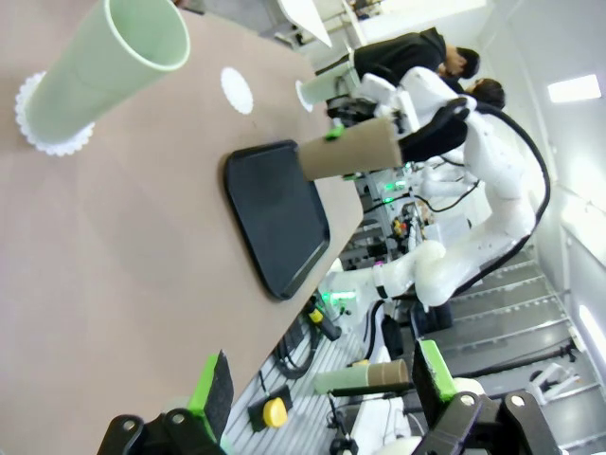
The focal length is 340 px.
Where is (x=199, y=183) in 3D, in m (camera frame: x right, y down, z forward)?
(-0.144, -0.068, 0.461)

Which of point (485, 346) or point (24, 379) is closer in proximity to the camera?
point (24, 379)

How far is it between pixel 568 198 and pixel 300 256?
364.4 cm

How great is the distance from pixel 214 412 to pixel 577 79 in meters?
3.430

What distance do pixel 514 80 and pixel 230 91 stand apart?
4.346 meters

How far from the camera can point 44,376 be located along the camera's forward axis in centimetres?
21.1

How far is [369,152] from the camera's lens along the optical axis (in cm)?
51.0

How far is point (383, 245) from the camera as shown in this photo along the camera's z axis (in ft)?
8.811

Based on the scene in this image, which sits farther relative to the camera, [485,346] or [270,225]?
[485,346]

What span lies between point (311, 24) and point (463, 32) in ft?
12.113

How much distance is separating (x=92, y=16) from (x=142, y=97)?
0.767 ft

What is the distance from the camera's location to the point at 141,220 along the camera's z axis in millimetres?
357

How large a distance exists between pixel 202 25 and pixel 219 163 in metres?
0.289

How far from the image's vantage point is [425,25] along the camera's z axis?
3472 mm

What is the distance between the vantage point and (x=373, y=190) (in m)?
2.586

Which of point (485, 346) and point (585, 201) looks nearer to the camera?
point (585, 201)

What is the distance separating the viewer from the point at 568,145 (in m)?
2.672

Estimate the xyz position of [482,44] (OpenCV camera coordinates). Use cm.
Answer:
(260.4, -273.9, 400.5)

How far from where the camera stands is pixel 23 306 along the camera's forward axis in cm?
21.2

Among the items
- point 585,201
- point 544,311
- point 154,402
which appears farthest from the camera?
point 544,311

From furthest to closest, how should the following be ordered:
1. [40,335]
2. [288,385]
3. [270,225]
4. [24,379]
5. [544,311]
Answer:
[544,311]
[288,385]
[270,225]
[40,335]
[24,379]

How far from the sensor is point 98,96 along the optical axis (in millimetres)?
216

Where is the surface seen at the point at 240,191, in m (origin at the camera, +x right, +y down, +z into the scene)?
(-0.101, -0.066, 0.546)
